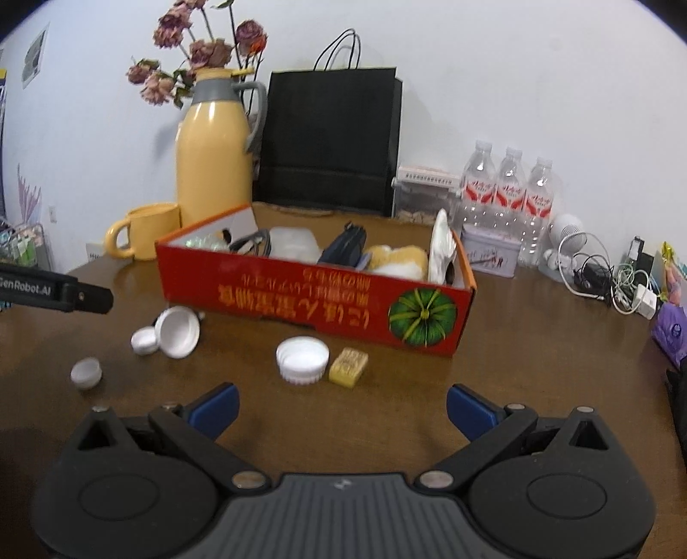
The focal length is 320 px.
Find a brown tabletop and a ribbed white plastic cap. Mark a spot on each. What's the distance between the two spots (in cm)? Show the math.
Brown tabletop: pixel (537, 344), depth: about 31.6 cm
Ribbed white plastic cap: pixel (303, 354), depth: about 24.9 cm
Gap in the image plane: about 25.3 cm
Depth gap = 31.6 - 24.9 = 6.7 cm
Total distance = sqrt(gap in the image plane^2 + depth gap^2) = sqrt(25.3^2 + 6.7^2) = 26.2 cm
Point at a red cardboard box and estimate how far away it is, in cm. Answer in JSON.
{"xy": [318, 301], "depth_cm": 28.6}
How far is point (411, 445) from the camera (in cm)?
19.6
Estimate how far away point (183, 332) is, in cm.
25.7
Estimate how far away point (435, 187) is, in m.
0.463
